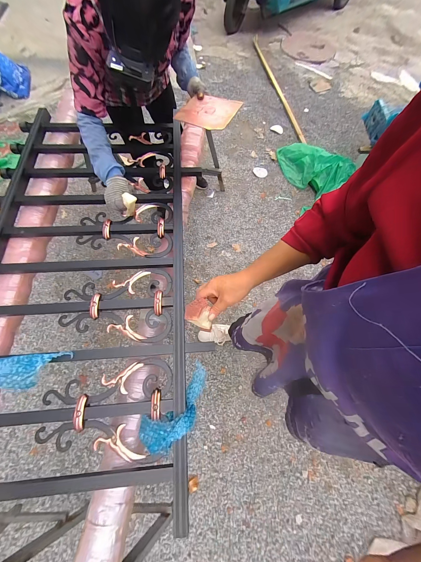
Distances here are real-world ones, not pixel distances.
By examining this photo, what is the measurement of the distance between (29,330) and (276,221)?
5.538ft

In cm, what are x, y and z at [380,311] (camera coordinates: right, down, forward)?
(14.9, 2.5, 19.3)

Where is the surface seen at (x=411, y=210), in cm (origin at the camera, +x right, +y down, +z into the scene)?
(16.3, -5.8, 17.6)

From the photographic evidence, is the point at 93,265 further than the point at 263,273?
Yes

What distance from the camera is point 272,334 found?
55.5cm

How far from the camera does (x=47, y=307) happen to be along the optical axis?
2.123ft

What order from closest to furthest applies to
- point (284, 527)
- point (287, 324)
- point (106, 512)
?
point (287, 324)
point (106, 512)
point (284, 527)

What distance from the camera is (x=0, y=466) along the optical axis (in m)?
1.051

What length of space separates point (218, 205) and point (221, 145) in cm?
70.6

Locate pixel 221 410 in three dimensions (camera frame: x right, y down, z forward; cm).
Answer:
(5.4, 64.0, 113.6)

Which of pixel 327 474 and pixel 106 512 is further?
pixel 327 474

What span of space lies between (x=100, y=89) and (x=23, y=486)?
1046mm

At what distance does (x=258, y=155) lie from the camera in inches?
73.95

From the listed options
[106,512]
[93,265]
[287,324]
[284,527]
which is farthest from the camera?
[284,527]

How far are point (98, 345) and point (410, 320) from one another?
1340 millimetres

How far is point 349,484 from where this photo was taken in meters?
1.038

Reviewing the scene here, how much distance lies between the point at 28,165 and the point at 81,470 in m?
1.322

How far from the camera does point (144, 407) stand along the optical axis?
571mm

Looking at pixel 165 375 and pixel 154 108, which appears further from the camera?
pixel 154 108

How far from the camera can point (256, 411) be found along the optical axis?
1138 mm

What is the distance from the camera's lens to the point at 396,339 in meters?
0.182

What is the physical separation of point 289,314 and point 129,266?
1.642 ft

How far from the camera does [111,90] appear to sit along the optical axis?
849 millimetres
